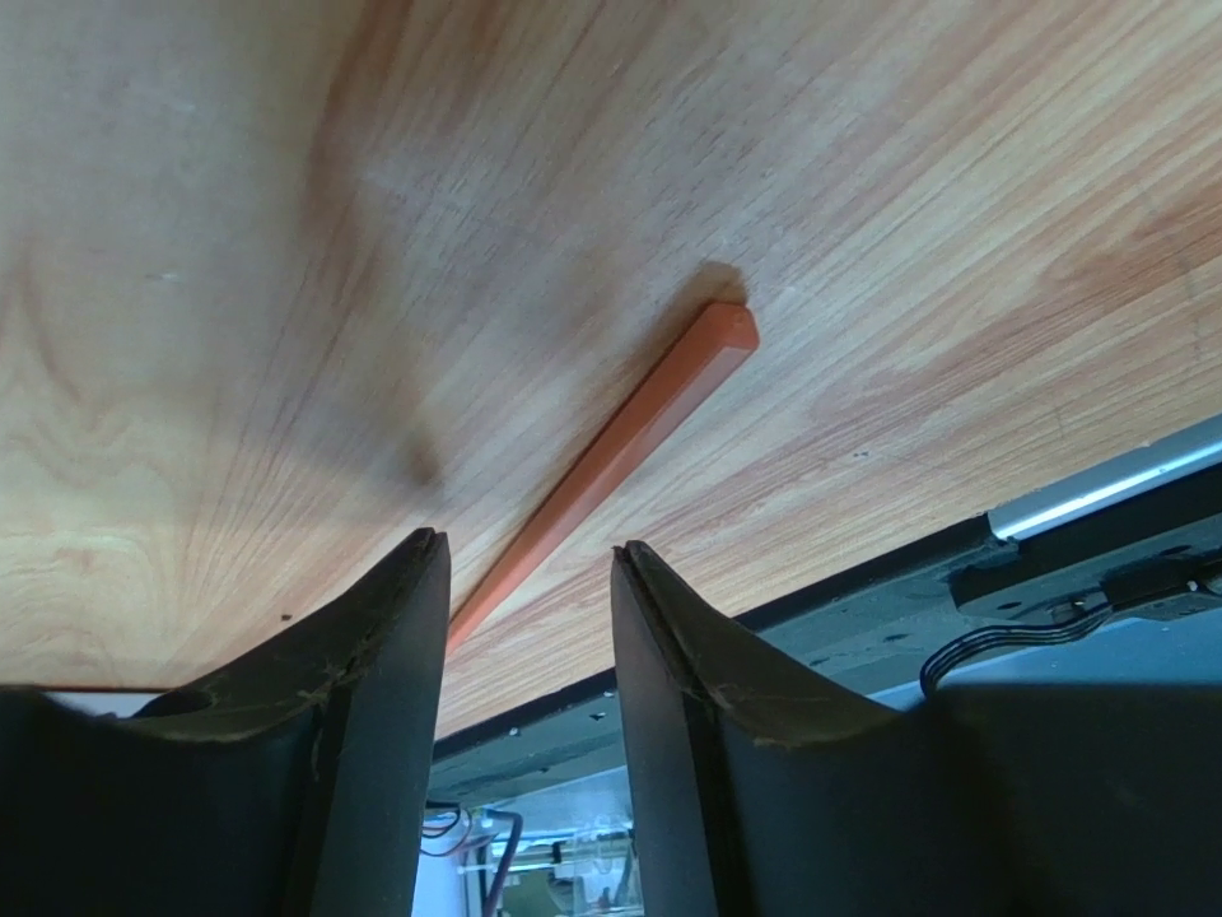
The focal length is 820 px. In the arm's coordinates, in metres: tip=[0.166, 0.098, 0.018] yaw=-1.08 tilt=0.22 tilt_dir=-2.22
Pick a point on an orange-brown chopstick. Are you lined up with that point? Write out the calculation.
Orange-brown chopstick: at (625, 443)
Where the gripper would land: (525, 504)
Error right in the picture ≈ 0.016 m
Error up in the picture ≈ 0.028 m
Picture right, in the arm's axes = (cos(yaw), sin(yaw)) = (cos(-1.08), sin(-1.08)) = (0.471, -0.882)
Picture up, in the arm's axes = (-sin(yaw), cos(yaw)) = (0.882, 0.471)
Move = error right × picture right + error up × picture up = 0.016 × (0.471, -0.882) + 0.028 × (0.882, 0.471) = (0.032, -0.001) m
Goal = tip + move = (0.166, 0.098) + (0.032, -0.001) = (0.198, 0.097) m
Distance to move = √(0.032² + (-0.001)²) = 0.032 m
Lined up (within 0.02 m)? 0.032 ≥ 0.02, so no
